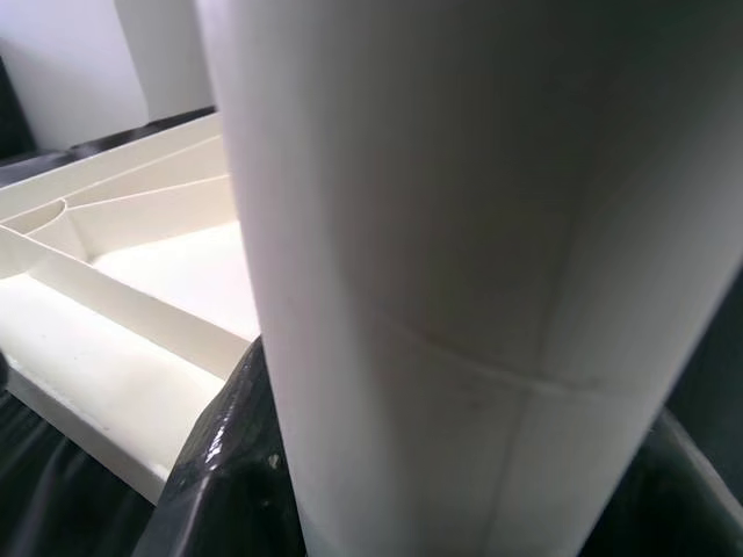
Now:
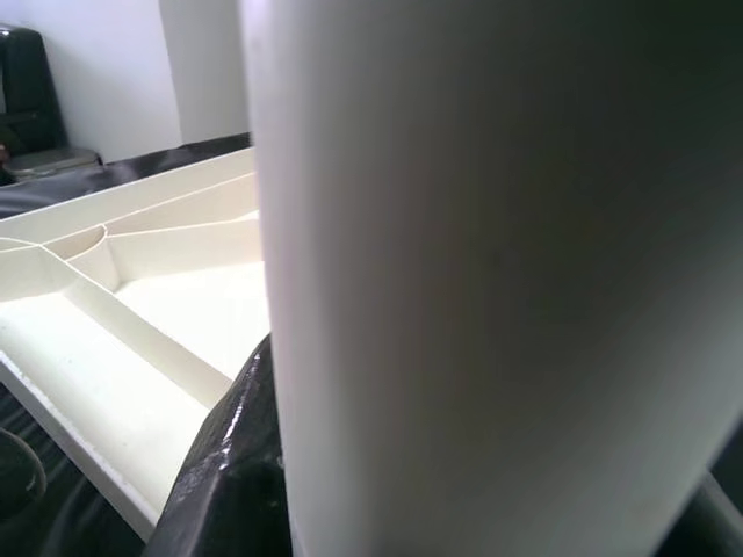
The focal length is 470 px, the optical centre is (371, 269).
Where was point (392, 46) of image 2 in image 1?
out of view
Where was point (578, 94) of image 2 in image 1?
out of view
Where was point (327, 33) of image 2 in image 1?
out of view
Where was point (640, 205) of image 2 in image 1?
out of view
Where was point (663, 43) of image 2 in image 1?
out of view
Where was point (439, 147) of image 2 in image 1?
out of view
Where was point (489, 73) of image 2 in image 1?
out of view
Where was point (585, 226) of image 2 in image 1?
out of view
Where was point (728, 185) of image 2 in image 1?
out of view
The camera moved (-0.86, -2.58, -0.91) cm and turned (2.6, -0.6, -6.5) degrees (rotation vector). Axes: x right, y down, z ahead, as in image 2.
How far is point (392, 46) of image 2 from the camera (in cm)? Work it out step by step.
Match in image 1: out of view, so can't triangulate
Depth ≈ 4.8 cm
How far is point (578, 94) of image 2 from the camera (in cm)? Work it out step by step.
Match in image 1: out of view, so can't triangulate
Depth ≈ 4.6 cm
